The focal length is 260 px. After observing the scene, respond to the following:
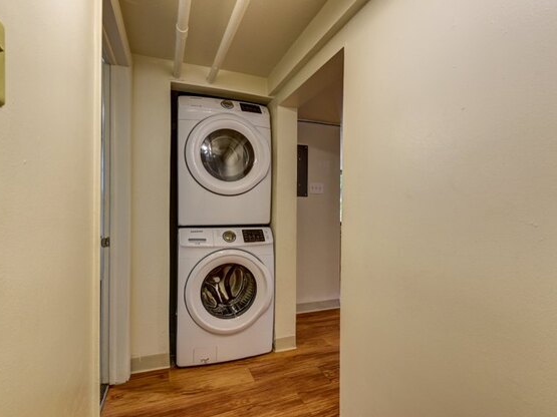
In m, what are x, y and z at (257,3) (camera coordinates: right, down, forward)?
(-0.11, -1.01, 1.29)

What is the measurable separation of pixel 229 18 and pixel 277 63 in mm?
518

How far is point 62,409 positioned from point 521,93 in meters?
1.31

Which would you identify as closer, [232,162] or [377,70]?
[377,70]

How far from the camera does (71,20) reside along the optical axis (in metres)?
0.66

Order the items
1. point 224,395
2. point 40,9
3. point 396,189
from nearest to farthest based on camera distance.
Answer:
point 40,9, point 396,189, point 224,395

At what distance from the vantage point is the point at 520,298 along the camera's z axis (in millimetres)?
635

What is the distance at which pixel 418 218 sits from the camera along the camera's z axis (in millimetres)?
890

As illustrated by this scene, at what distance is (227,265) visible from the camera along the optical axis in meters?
1.89

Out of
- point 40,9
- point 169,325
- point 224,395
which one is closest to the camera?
point 40,9

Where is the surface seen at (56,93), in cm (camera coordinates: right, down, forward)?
(-51, -26, 58)

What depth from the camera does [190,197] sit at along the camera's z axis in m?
1.80

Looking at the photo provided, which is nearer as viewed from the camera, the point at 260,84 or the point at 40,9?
the point at 40,9

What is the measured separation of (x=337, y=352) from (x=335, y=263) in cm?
106

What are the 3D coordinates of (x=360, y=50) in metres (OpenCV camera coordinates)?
(0.35, -0.68, 1.15)

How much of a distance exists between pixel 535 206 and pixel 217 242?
1.58 m

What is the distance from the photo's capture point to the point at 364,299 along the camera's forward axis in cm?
112

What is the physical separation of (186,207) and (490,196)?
162cm

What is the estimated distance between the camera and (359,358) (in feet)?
3.76

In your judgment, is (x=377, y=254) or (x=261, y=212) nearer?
(x=377, y=254)

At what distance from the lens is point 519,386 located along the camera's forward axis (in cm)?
64

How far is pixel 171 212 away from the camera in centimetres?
206

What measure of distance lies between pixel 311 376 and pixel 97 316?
140cm
